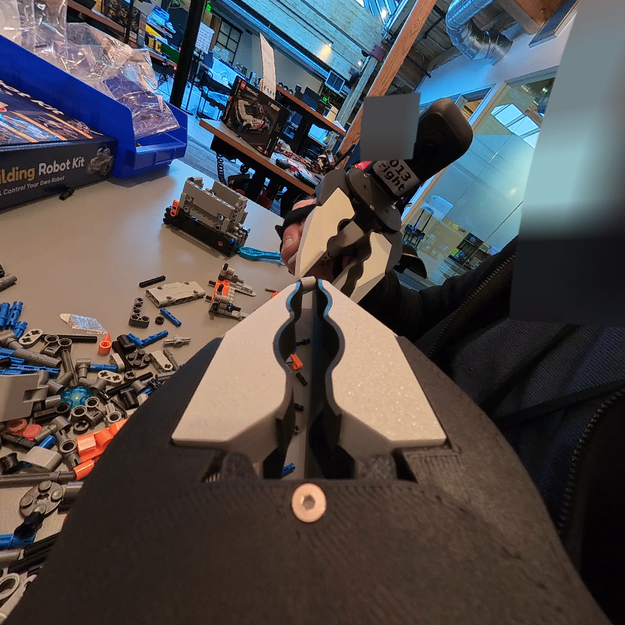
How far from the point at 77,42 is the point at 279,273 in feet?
1.503

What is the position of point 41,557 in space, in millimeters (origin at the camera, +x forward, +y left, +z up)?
(122, 122, -111)

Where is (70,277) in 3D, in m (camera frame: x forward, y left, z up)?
(0.246, 0.218, 0.031)

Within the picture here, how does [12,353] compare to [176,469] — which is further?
[12,353]

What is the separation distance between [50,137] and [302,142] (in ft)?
9.048

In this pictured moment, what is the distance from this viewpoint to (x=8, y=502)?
13.2cm

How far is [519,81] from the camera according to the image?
122.45 inches

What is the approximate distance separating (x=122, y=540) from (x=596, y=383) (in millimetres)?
292

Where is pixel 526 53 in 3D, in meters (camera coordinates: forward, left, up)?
(3.140, -2.421, 2.926)

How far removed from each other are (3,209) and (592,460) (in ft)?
1.738

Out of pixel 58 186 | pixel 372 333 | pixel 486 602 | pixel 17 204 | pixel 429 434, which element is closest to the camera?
pixel 486 602

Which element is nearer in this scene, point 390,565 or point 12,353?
point 390,565

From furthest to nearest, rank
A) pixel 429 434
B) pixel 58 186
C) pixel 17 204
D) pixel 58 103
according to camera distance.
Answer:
1. pixel 58 103
2. pixel 58 186
3. pixel 17 204
4. pixel 429 434

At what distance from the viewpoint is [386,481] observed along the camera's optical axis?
0.052 m

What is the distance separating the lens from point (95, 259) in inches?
10.90

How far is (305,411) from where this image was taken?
0.267 meters

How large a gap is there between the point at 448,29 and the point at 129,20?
3.582 meters

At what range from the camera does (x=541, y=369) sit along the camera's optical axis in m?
0.248

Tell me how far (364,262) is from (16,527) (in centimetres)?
24.0

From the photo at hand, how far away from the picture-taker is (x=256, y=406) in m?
0.071

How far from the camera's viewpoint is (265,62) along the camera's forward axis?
1.748m

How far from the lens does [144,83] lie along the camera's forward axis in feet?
1.580
